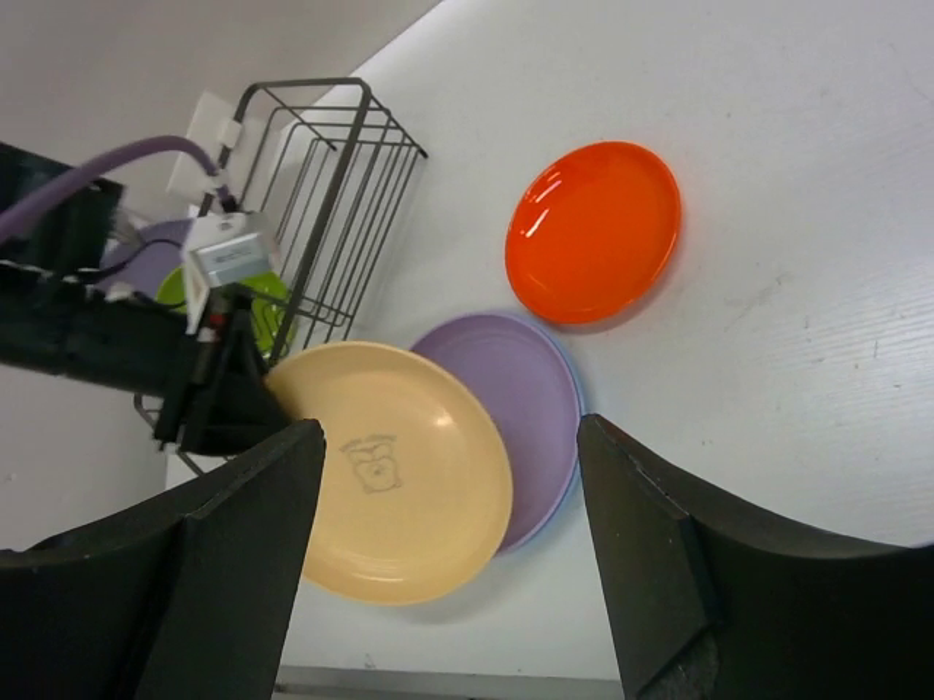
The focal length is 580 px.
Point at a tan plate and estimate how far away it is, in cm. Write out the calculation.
Pixel: (416, 484)
Endpoints: (373, 344), (422, 601)
Size in pixels = √((422 - 373)² + (601 - 344)²) = 262 px
Physical size ≈ 18.2 cm
Distance = focal length × physical size / size in pixels = 580 × 18.2 / 262 = 40.3 cm
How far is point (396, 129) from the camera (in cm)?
59.1
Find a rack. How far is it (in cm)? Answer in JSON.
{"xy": [315, 159], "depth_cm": 73.5}
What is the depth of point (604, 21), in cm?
50.4
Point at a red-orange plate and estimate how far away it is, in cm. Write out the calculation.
Pixel: (591, 236)
Endpoints: (523, 302), (663, 162)
Size in pixels = √((663 - 523)² + (302 - 162)²) = 198 px
Physical size ≈ 14.9 cm
Distance = focal length × physical size / size in pixels = 580 × 14.9 / 198 = 43.6 cm
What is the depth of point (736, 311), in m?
0.38
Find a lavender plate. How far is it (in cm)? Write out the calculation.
Pixel: (507, 360)
Endpoints: (472, 314), (556, 508)
Size in pixels = √((556 - 472)² + (508 - 314)²) = 211 px
Physical size ≈ 17.0 cm
Distance = focal length × physical size / size in pixels = 580 × 17.0 / 211 = 46.7 cm
